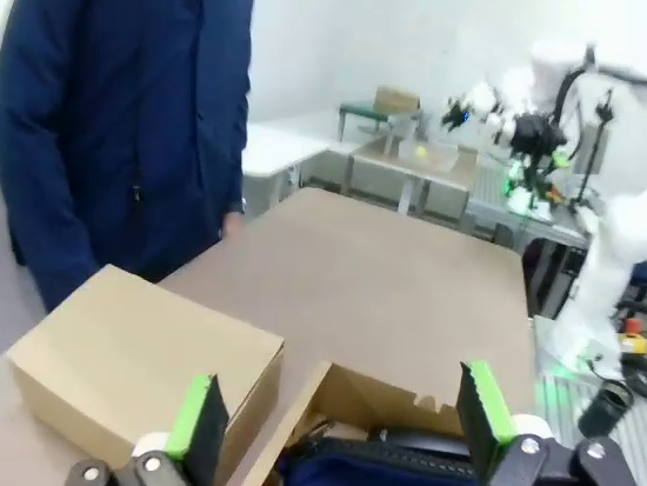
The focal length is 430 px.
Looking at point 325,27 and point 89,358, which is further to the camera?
point 325,27

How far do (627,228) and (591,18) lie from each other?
298.9cm

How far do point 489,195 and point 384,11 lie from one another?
6.912 ft

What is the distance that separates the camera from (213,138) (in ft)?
2.220

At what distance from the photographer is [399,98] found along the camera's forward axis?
2351 millimetres

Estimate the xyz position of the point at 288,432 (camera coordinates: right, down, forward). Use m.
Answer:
(-0.030, 0.157, 0.330)

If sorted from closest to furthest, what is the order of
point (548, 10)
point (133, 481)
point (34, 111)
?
point (133, 481)
point (34, 111)
point (548, 10)

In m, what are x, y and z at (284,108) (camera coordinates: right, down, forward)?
(-0.298, -1.006, 3.092)

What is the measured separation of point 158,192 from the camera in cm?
61.3

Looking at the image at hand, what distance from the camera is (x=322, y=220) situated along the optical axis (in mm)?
951

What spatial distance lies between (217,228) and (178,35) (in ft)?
1.219

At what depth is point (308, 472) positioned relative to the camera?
0.304m

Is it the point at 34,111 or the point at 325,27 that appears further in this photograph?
the point at 325,27

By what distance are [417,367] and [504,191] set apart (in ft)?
5.869

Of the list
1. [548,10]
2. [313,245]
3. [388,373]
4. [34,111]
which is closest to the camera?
[34,111]

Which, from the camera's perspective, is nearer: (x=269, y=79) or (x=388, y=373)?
(x=388, y=373)

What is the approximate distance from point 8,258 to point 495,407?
87.38 inches

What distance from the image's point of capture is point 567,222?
1.846m

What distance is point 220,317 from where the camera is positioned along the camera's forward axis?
0.434 meters

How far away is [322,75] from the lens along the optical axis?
3394 mm

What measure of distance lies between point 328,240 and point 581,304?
565mm

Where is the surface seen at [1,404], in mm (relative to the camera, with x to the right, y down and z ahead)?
(-368, 177, 361)

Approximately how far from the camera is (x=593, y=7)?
2.502m
